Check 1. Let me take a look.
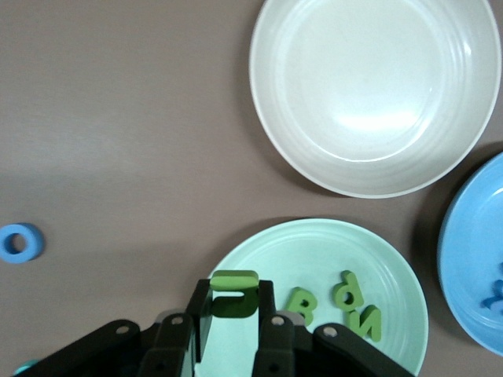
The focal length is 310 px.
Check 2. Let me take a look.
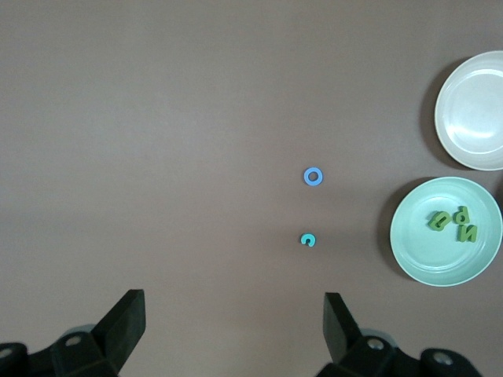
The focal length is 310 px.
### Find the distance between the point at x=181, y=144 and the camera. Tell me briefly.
Estimated at 543 mm.

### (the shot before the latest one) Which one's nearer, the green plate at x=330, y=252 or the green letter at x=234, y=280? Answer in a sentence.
The green letter is in front.

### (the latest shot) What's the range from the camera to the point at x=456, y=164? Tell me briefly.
542 mm, roughly.

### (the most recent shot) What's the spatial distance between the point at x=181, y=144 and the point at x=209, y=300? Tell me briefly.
About 294 mm, straight-line.

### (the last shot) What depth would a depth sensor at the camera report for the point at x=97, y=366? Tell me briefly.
Approximately 85 mm.

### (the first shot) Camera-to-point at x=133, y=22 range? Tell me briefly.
Maybe 242 mm.

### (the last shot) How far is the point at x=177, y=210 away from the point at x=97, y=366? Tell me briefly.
Looks like 481 mm.

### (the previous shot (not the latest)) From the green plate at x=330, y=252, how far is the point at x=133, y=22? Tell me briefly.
Approximately 248 mm.

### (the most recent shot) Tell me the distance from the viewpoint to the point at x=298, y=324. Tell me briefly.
Maybe 579 mm.

